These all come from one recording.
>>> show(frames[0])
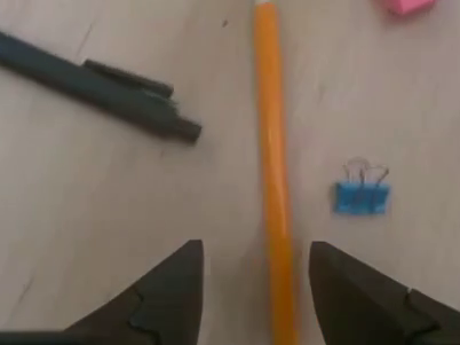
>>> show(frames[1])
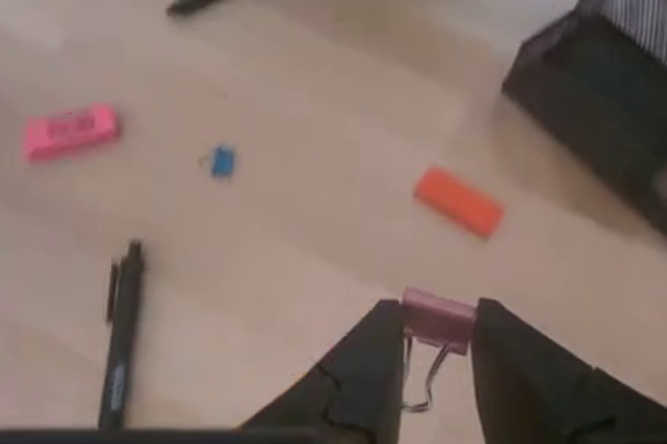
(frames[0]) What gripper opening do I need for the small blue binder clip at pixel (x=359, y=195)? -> about 18 mm
